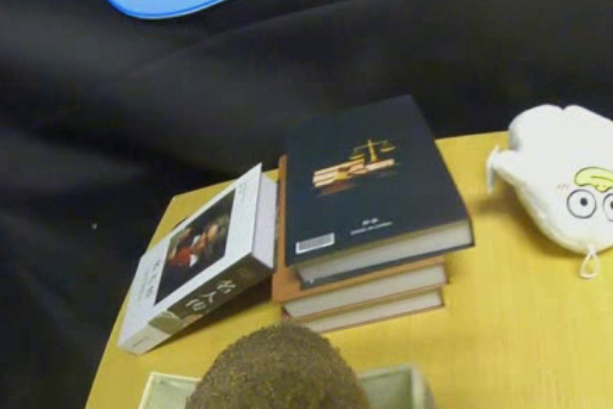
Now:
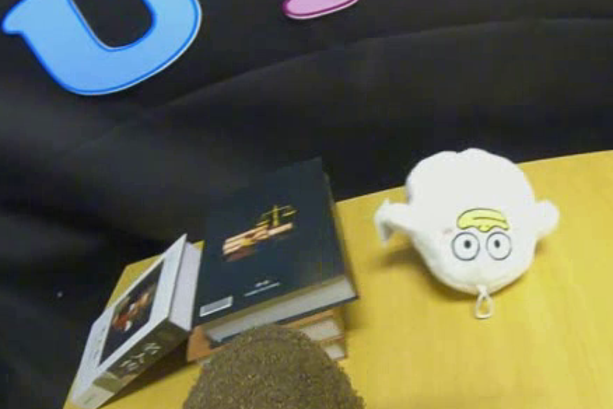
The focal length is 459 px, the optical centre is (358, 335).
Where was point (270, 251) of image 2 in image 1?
[372, 187]
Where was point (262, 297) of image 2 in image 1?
[370, 237]
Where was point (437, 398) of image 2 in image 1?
[540, 359]
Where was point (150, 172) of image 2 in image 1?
[211, 101]
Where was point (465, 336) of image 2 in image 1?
[567, 295]
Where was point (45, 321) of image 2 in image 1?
[81, 254]
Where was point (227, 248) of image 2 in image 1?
[318, 181]
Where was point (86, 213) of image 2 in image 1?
[134, 142]
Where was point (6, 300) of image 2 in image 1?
[37, 232]
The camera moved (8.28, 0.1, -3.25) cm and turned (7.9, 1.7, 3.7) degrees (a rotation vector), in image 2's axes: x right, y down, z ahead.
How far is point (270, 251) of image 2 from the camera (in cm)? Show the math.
In image 1: (372, 187)
Lens distortion: too large to triangulate
Depth by eye ~ 46.2 cm
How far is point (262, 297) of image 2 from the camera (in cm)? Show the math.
In image 1: (370, 237)
Lens distortion: too large to triangulate
Depth by eye ~ 41.7 cm
